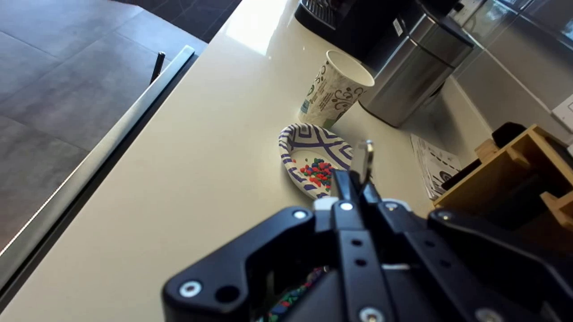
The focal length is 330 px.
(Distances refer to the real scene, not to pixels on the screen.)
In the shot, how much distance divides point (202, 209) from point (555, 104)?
669 millimetres

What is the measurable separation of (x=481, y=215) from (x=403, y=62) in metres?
0.323

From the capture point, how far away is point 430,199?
0.591 meters

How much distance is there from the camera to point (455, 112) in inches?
33.67

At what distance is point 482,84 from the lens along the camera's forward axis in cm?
81.2

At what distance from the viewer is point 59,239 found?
24.7 cm

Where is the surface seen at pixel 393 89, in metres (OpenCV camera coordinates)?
(0.218, -0.151, 0.683)

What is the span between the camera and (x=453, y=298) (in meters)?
0.073

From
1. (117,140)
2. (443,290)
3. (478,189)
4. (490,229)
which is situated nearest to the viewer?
(443,290)

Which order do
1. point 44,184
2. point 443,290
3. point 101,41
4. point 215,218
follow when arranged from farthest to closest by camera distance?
point 101,41 > point 44,184 > point 215,218 > point 443,290

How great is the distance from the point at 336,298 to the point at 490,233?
0.206ft

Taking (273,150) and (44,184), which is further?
(44,184)

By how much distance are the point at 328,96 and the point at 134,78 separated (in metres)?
1.478

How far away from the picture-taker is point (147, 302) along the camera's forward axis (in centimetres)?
24.7

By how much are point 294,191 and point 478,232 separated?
31.6 cm

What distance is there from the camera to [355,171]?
0.164 meters

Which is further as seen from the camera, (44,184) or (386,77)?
(44,184)

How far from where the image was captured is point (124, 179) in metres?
0.309

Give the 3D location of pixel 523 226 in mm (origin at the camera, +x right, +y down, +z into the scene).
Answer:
(327, 91, 458)

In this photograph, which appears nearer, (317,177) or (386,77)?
(317,177)

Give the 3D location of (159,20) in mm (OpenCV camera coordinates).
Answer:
(-857, -933, 2172)

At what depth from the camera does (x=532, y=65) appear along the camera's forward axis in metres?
0.703

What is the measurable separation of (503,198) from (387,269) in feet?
1.576
